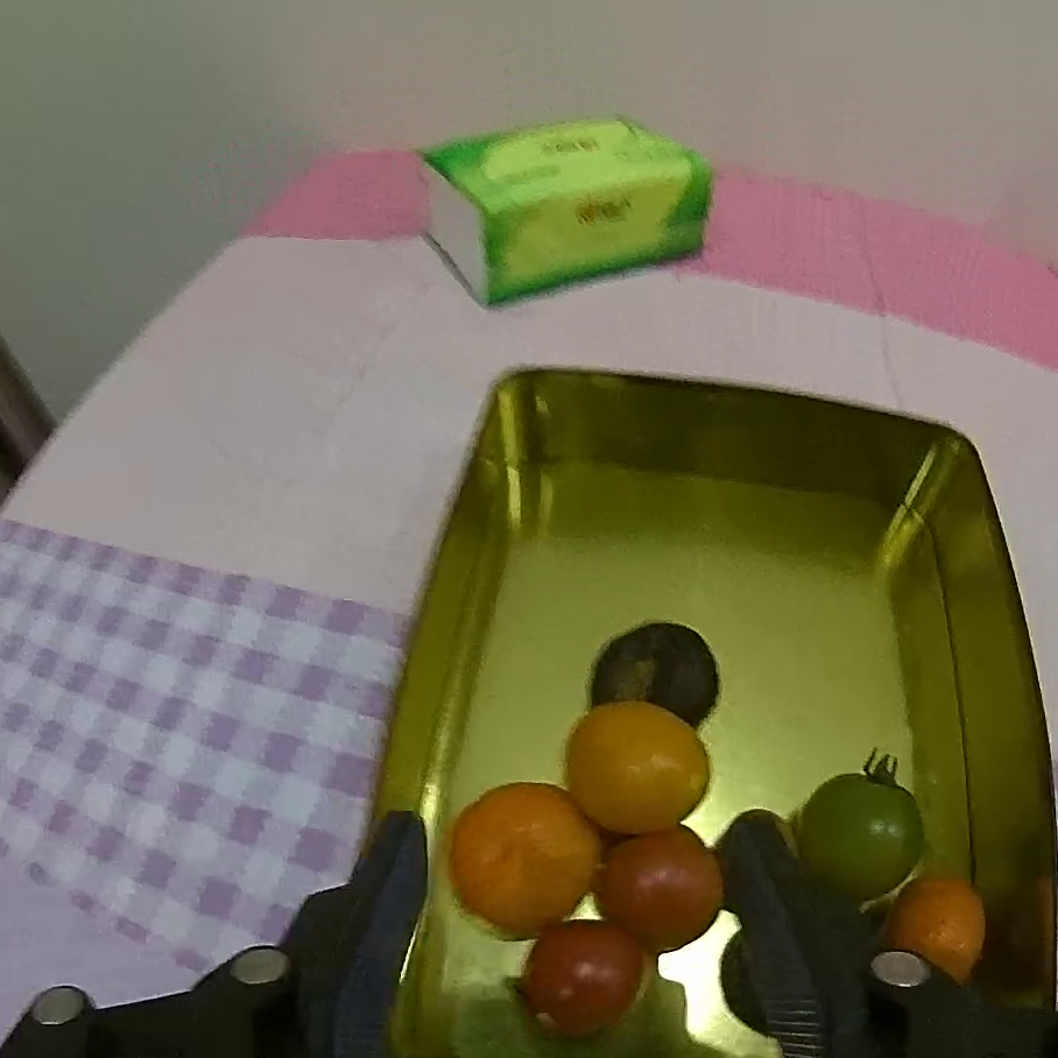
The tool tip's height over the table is 7.7 cm.
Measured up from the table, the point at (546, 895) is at 2.7 cm.
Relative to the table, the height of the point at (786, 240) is 0.0 cm.
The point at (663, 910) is 2.1 cm above the table.
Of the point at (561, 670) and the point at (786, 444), the point at (786, 444) is higher.
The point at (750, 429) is 2.9 cm above the table.
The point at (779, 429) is 3.1 cm above the table.
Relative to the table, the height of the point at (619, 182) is 5.6 cm.
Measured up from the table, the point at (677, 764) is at 4.3 cm.
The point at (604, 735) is 4.2 cm above the table.
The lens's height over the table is 20.7 cm.
